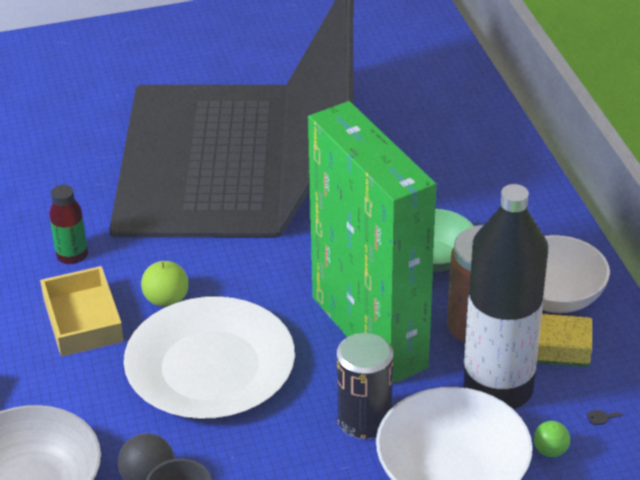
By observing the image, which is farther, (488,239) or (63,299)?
(63,299)

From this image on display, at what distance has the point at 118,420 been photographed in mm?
1913

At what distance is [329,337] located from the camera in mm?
2018

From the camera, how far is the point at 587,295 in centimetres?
205.7

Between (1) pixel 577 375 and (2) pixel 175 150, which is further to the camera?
(2) pixel 175 150

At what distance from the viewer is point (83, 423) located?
1.85 meters

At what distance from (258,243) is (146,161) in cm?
24.2

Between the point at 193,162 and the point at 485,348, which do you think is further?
the point at 193,162

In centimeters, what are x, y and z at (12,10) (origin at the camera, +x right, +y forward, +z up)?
(-50.5, 255.6, 37.7)

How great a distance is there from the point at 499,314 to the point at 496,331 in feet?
0.09

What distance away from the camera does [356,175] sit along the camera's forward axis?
1817mm

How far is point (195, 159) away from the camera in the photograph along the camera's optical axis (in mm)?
2285

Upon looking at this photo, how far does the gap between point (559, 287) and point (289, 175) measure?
416 mm

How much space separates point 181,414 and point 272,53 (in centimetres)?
81.3

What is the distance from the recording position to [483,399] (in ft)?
6.14

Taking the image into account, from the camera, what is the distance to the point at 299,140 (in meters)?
2.23

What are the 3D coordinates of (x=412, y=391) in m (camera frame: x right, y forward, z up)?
(0.116, 1.943, -0.189)
